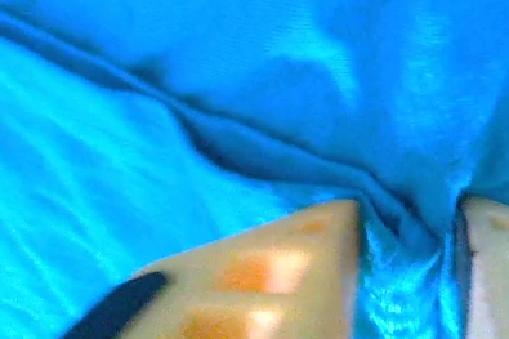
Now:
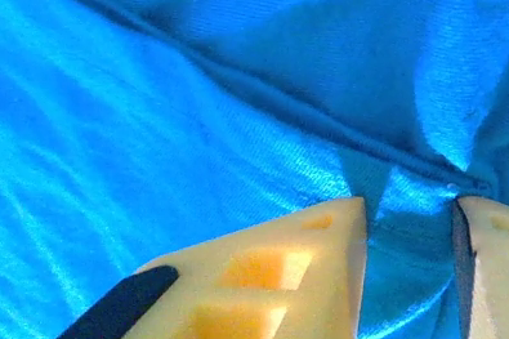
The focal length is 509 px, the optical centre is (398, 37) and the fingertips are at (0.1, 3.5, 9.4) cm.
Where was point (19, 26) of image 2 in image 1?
[13, 88]
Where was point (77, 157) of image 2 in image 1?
[83, 203]
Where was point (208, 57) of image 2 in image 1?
[195, 108]
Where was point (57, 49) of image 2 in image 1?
[49, 110]
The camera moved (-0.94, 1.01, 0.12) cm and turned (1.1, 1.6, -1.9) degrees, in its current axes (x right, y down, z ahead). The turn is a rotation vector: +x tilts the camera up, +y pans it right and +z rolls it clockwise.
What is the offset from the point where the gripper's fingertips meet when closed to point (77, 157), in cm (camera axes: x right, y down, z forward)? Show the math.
Match in image 1: (83, 203)
Lens distortion: small
Without the rotation = (83, 203) rotated by (-1.1, -1.6, 1.9) degrees = (55, 206)
Parallax in y = 206 - 157 = 49 px
Pixels from centre = 206 - 37 = 169 px
Depth = (focal length × move down - pixels from centre × move ahead) / parallax = (509 × 1.01 - 169 × 0.12) / 49 = (514.09 - 20.28) / 49 = 493.81 / 49 = 10.1 cm
Right of the camera = (x - centre x) × depth / focal length = (77 - 398) × 10.1 / 509 = -6.4 cm
Down from the camera = (y - centre y) × depth / focal length = (157 - 37) × 10.1 / 509 = 2.4 cm
Offset = (right, down, depth) - fingertips = (-6.4, 2.4, 10.1) - (0.1, 3.5, 9.4) = (-6.5, -1.1, 0.7) cm
Between the fingers? no
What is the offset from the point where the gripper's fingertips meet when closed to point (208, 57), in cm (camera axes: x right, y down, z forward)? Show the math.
Match in image 1: (195, 108)
Lens distortion: small
Without the rotation = (195, 108) rotated by (-1.1, -1.6, 1.9) degrees = (175, 112)
Parallax in y = 112 - 57 = 55 px
Pixels from centre = 112 - 37 = 75 px
Depth = (focal length × move down - pixels from centre × move ahead) / parallax = (509 × 1.01 - 75 × 0.12) / 55 = (514.09 - 9) / 55 = 505.09 / 55 = 9.2 cm
Right of the camera = (x - centre x) × depth / focal length = (208 - 398) × 9.2 / 509 = -3.4 cm
Down from the camera = (y - centre y) × depth / focal length = (57 - 37) × 9.2 / 509 = 0.4 cm
Offset = (right, down, depth) - fingertips = (-3.4, 0.4, 9.2) - (0.1, 3.5, 9.4) = (-3.5, -3.1, -0.2) cm
Between the fingers? no
